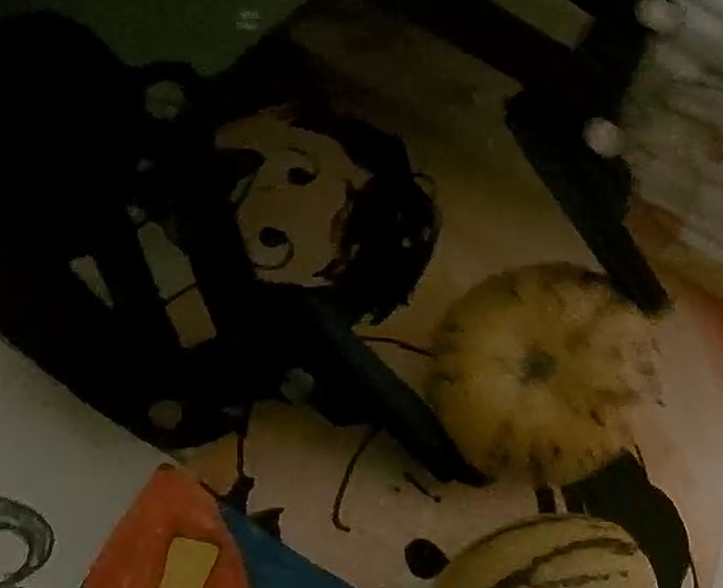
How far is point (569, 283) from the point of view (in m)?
0.16

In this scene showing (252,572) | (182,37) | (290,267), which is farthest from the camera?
(290,267)

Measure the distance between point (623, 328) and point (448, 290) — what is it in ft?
0.21

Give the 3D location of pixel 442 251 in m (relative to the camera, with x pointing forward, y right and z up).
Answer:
(0.223, 0.023, 0.012)

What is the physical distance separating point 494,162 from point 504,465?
10.1cm

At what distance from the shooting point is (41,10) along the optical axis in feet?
0.40

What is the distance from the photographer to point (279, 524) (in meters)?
0.17

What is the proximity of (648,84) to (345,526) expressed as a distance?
0.12 m

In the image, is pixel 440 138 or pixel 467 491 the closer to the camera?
pixel 467 491

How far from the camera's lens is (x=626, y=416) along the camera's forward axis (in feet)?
0.52

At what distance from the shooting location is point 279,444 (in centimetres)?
18.0

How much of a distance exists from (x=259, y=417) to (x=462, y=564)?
6.4 centimetres

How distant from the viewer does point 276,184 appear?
22.5cm

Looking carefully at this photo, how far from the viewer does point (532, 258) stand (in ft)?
0.74

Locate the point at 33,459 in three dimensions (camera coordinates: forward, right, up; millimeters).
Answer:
(160, -73, -32)

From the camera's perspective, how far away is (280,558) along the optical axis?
6.36 inches

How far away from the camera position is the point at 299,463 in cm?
17.8

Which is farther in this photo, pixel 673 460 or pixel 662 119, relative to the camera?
pixel 673 460

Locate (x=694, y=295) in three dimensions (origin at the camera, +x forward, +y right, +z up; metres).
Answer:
(0.216, 0.097, 0.002)

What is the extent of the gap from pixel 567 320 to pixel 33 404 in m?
0.12

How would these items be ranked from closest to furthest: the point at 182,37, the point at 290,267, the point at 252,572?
1. the point at 182,37
2. the point at 252,572
3. the point at 290,267

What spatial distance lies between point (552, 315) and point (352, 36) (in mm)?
106

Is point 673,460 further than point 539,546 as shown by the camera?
Yes
